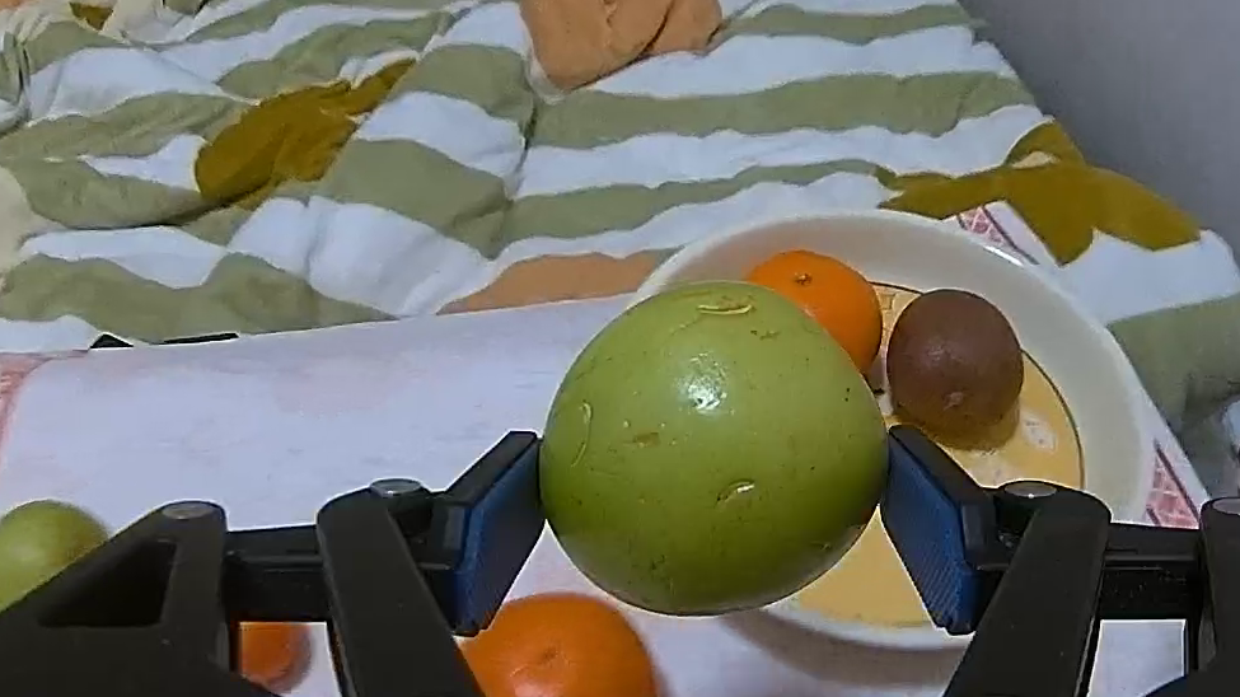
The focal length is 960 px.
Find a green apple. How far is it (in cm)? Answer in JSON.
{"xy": [715, 441], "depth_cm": 12.5}
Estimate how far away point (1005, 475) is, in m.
0.339
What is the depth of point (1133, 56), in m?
0.961
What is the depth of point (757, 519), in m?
0.124
